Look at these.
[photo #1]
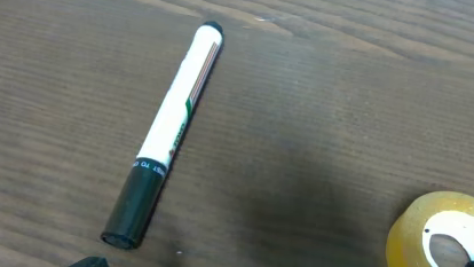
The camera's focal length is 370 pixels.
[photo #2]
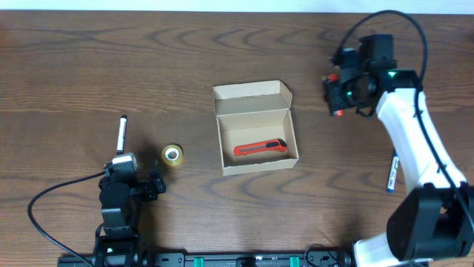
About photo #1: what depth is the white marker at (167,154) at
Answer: Approx. 183 mm.
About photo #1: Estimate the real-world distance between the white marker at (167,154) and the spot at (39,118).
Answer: Approx. 75 mm.
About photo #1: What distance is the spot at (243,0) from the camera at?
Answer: Approx. 267 mm.
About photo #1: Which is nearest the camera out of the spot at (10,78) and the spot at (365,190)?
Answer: The spot at (365,190).
